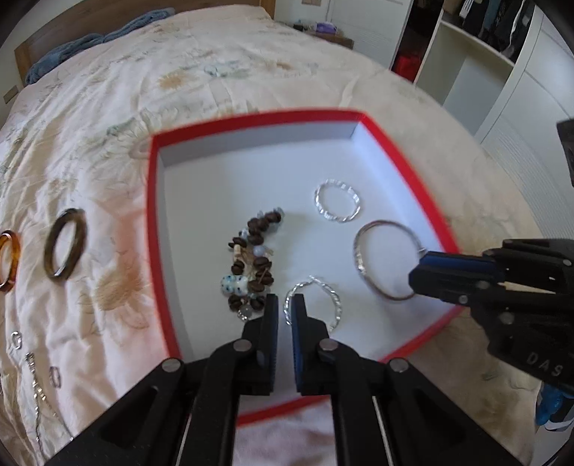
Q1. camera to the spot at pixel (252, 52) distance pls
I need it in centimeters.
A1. 39.6

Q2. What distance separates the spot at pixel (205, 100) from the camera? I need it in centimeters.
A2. 25.2

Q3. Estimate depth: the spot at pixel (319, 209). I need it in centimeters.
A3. 18.2

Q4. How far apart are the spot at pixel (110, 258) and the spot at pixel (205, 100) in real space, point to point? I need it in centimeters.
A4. 22.6

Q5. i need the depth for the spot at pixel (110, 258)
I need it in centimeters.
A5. 13.8

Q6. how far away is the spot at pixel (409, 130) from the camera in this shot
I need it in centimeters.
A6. 25.6

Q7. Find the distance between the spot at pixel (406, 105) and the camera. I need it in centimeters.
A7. 29.7

